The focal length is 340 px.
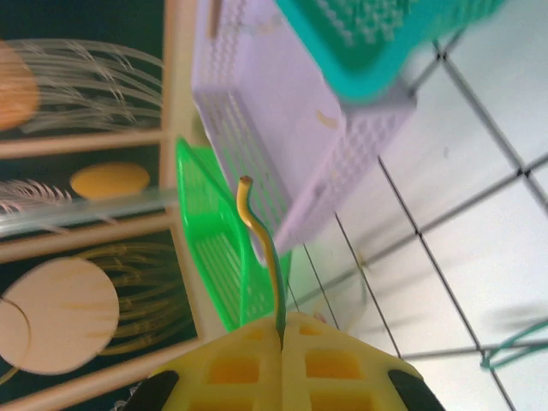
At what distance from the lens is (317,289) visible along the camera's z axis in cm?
47.6

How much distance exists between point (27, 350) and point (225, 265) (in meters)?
0.477

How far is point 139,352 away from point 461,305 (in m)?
0.748

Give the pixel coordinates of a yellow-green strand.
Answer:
(261,235)

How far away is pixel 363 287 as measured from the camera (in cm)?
37.9

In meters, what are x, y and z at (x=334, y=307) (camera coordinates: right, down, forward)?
(0.079, 0.129, 0.442)

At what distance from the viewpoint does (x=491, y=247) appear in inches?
9.34

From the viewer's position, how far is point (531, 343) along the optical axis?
0.224m

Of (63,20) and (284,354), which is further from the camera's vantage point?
(63,20)

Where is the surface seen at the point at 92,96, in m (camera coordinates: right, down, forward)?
(-0.318, -0.197, 0.586)

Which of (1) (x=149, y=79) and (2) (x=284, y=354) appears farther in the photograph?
(1) (x=149, y=79)

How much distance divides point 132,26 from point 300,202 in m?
0.406

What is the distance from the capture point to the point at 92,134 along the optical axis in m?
0.671

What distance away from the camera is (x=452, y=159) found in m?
0.251

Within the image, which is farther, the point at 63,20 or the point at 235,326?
the point at 235,326

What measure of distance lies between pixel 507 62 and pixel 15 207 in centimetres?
96.6

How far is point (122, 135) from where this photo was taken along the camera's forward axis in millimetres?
704

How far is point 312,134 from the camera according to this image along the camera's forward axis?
1.340 ft
